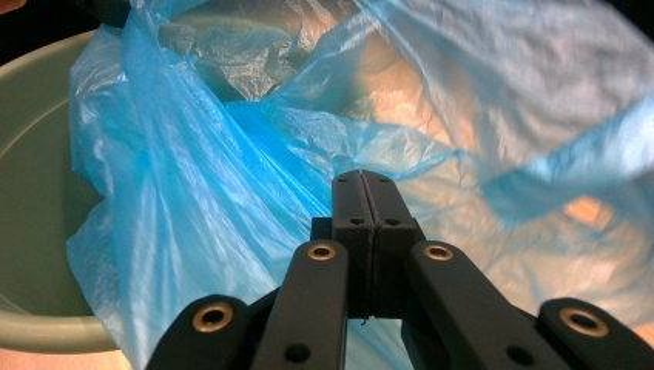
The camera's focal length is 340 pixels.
Please identify which of the spot at pixel (440, 355) and the spot at pixel (33, 199) is nearest the camera.
Answer: The spot at pixel (440, 355).
Of the spot at pixel (389, 191) and the spot at pixel (552, 353), which lies nearer to the camera?
Answer: The spot at pixel (552, 353).
does the spot at pixel (53, 127) sit further than 11 cm away from the lens
Answer: Yes.
Measure the spot at pixel (33, 199) to the spot at pixel (22, 80), straight line.
Answer: 7.0 cm.
In this photo, does the spot at pixel (22, 80) lie less than 34 cm from the point the shot was taken from?
Answer: Yes.
need distance the spot at pixel (22, 82) to the spot at pixel (389, 191)
Answer: 22.7 cm.
